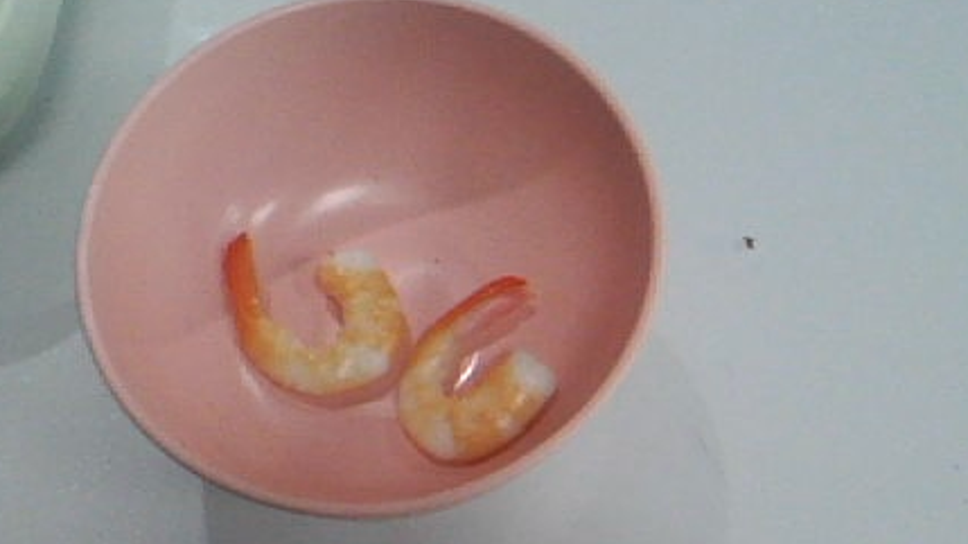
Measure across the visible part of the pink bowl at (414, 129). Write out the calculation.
True size ≈ 13.5 cm
Edge pixels: (80, 255), (660, 255)
Size in the image = 660 − 80 = 580 px
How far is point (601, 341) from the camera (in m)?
0.264
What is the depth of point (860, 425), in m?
0.291
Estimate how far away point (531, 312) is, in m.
0.295
